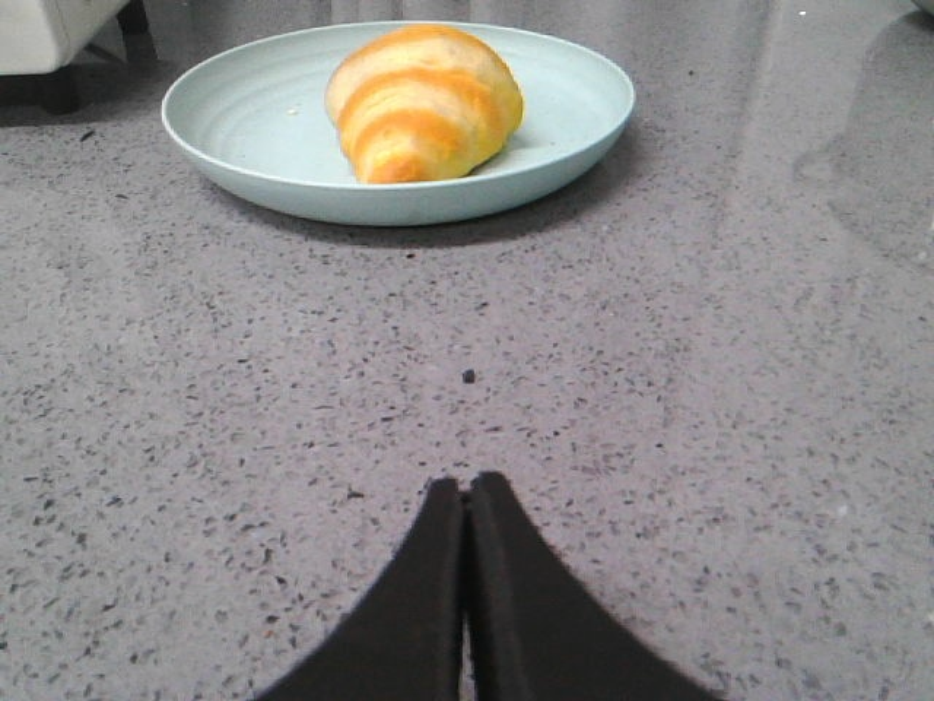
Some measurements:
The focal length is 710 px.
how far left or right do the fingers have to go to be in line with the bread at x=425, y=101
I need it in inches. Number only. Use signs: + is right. -0.6
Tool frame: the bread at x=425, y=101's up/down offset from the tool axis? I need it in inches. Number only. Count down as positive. -2.3
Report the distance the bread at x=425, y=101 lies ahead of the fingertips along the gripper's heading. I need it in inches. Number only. 7.6
